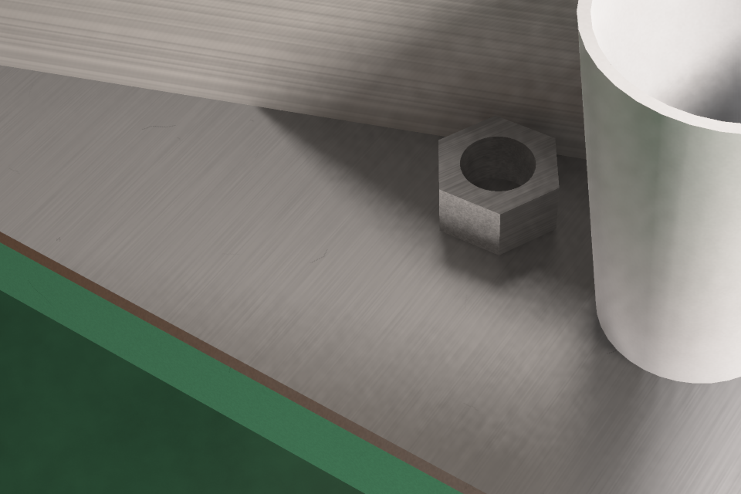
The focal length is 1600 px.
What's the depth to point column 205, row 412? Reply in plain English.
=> Estimated at 46.6 inches.
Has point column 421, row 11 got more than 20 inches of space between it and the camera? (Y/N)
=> N
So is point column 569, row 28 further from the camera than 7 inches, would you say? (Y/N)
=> Y
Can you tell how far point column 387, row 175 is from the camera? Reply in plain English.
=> It's roughly 17.9 inches from the lens.
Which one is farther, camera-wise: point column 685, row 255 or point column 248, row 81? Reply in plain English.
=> Point column 248, row 81, it's more distant.
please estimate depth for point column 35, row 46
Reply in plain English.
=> Close to 19.0 inches.
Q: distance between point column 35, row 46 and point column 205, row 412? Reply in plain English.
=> About 28.6 inches.
